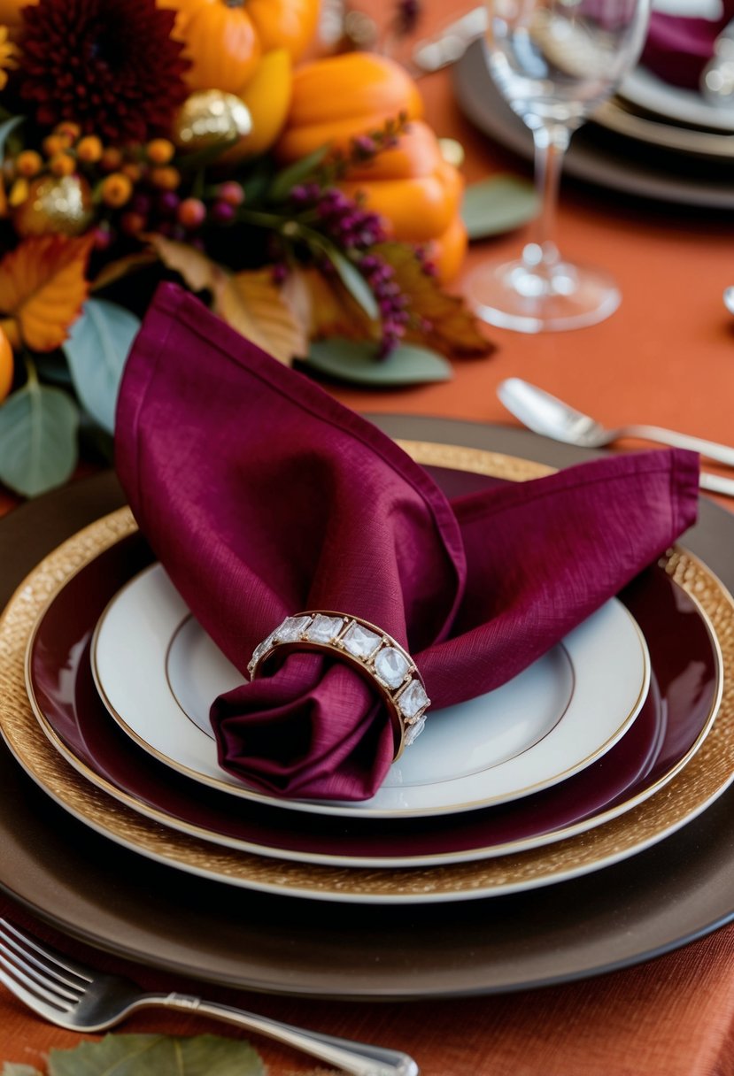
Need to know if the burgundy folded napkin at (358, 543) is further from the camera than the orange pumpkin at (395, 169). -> Nope.
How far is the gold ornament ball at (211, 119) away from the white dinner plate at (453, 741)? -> 41.9 cm.
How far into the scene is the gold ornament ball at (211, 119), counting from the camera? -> 95.9 cm.
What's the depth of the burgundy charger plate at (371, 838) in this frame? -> 62.9 cm.
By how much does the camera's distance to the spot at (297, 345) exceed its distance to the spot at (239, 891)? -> 33.8 cm.
